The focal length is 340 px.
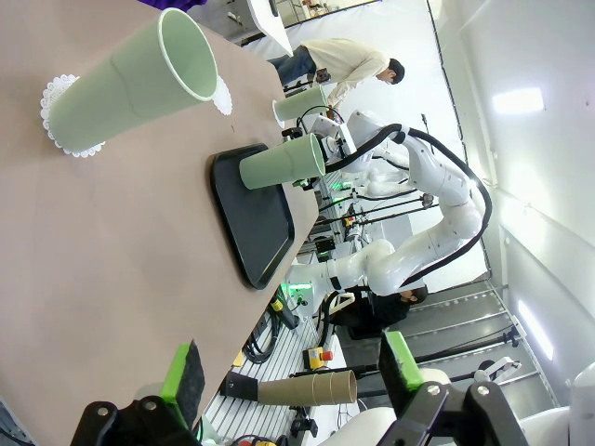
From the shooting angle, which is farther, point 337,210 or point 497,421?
point 337,210

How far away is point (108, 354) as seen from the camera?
0.28 m

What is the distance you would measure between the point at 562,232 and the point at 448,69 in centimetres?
227.1

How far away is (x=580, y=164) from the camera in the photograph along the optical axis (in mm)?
2115

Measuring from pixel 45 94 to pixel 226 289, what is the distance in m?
0.39

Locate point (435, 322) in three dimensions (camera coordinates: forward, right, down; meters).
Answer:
(4.131, 1.868, 1.282)

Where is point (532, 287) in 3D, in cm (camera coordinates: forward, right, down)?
(333.5, 286.2, 73.2)

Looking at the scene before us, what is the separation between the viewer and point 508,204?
3604 millimetres

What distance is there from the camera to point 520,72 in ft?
8.46

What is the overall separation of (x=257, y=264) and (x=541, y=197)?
3459 millimetres

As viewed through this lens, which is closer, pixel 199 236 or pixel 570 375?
pixel 199 236

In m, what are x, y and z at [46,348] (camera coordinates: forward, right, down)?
(0.212, -0.208, 0.101)

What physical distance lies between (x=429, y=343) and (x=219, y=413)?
3.94m

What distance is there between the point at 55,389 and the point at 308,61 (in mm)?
2636

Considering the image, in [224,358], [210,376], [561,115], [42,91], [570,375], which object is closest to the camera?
[42,91]

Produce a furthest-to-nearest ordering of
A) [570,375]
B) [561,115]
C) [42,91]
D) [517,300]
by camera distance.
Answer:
[517,300], [570,375], [561,115], [42,91]

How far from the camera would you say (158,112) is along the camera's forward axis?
9.81 inches

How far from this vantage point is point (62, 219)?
0.26 meters

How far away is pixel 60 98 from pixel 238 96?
1.754 ft

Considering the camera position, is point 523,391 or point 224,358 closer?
point 224,358

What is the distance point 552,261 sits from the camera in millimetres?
2830

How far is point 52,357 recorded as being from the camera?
21.6 cm

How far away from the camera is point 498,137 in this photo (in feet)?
11.20
